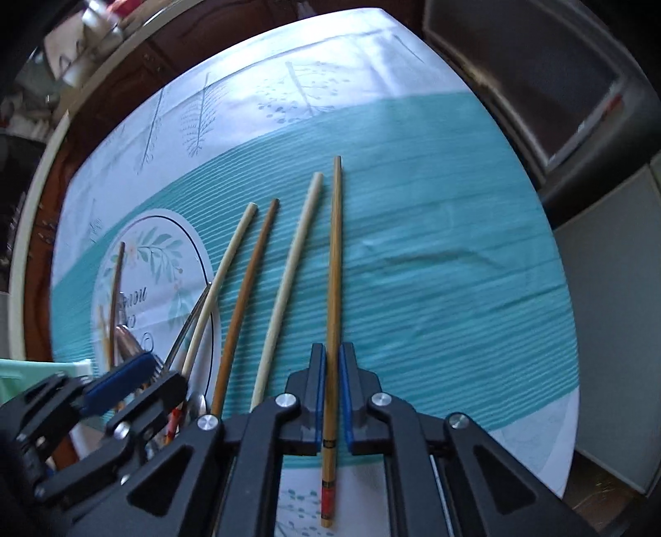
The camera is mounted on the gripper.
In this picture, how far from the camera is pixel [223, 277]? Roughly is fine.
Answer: 16 cm
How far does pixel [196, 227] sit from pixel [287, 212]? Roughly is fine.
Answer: 8 cm
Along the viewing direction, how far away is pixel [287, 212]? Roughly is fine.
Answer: 16 cm
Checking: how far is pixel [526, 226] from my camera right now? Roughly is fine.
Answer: 12 cm
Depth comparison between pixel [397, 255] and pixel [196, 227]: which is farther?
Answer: Pixel [196, 227]
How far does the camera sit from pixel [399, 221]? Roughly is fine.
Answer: 14 cm
